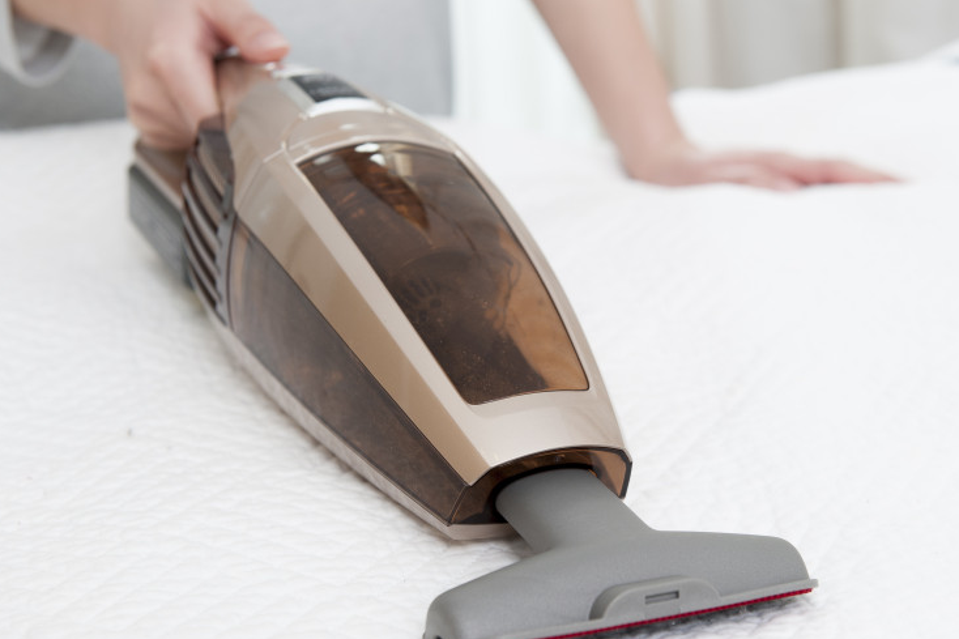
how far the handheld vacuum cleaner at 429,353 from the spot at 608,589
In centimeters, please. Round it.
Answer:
11
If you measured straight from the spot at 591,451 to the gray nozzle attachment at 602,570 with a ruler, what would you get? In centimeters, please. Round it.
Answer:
6
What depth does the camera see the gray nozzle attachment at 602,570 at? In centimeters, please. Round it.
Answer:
54
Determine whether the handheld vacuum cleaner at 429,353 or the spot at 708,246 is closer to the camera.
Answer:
handheld vacuum cleaner at 429,353
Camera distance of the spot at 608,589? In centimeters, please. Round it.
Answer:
53
